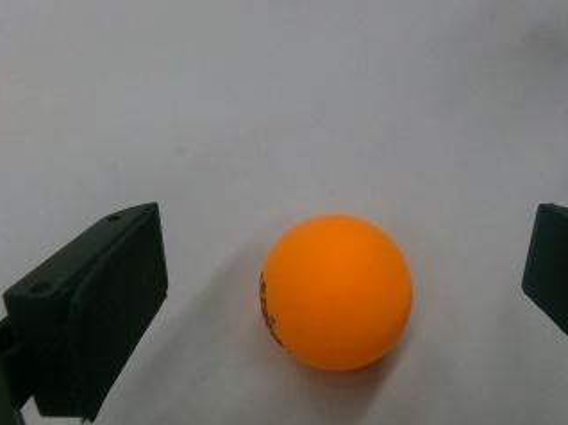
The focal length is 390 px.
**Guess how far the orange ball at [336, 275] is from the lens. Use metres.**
0.088

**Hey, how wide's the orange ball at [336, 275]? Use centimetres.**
3.7

